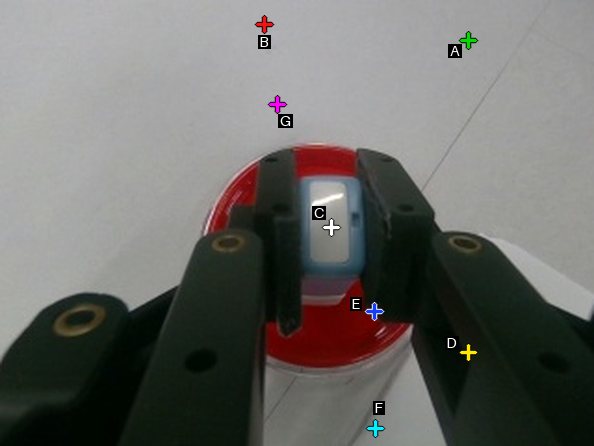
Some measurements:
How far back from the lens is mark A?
0.179 m.
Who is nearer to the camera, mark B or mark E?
Mark E.
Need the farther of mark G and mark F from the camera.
Mark G.
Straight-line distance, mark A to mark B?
0.091 m.
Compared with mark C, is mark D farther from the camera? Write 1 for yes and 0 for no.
0
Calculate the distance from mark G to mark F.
0.124 m.
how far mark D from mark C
0.045 m.
